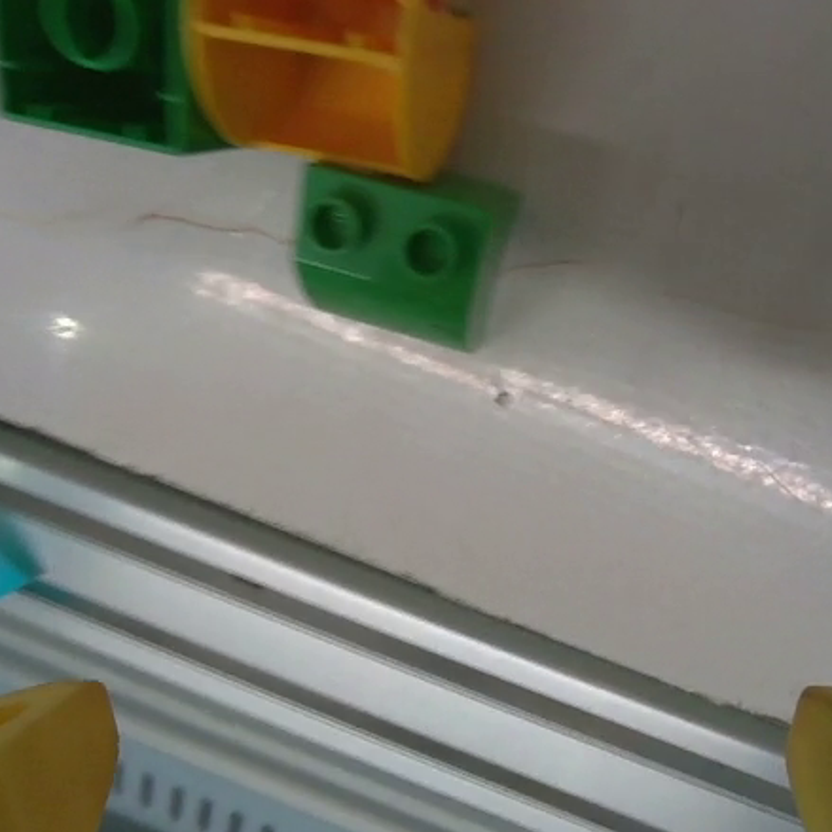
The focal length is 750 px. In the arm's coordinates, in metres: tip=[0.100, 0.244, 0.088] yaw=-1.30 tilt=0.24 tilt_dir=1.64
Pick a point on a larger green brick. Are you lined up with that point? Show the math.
Larger green brick: at (88, 69)
Where the gripper would land: (535, 470)
Error right in the picture ~ -0.066 m
Error up in the picture ~ 0.076 m
Picture right, in the arm's axes = (cos(yaw), sin(yaw)) = (cos(-1.30), sin(-1.30)) = (0.267, -0.964)
Picture up, in the arm's axes = (-sin(yaw), cos(yaw)) = (0.964, 0.267)
Move = error right * picture right + error up * picture up = -0.066 * (0.267, -0.964) + 0.076 * (0.964, 0.267) = (0.056, 0.084) m
Target = tip + move = (0.100, 0.244) + (0.056, 0.084) = (0.156, 0.328) m
Length of the move = sqrt(0.056**2 + 0.084**2) = 0.101 m
Lined up (within 0.02 m)? 0.101 >= 0.02, so no
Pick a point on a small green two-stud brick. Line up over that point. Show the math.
Small green two-stud brick: at (406, 253)
Where the gripper would land: (535, 470)
Error right in the picture ~ -0.018 m
Error up in the picture ~ 0.051 m
Picture right, in the arm's axes = (cos(yaw), sin(yaw)) = (cos(-1.30), sin(-1.30)) = (0.267, -0.964)
Picture up, in the arm's axes = (-sin(yaw), cos(yaw)) = (0.964, 0.267)
Move = error right * picture right + error up * picture up = -0.018 * (0.267, -0.964) + 0.051 * (0.964, 0.267) = (0.044, 0.031) m
Target = tip + move = (0.100, 0.244) + (0.044, 0.031) = (0.144, 0.275) m
Length of the move = sqrt(0.044**2 + 0.031**2) = 0.054 m
Lined up before the move (within 0.02 m)? 0.054 >= 0.02, so no
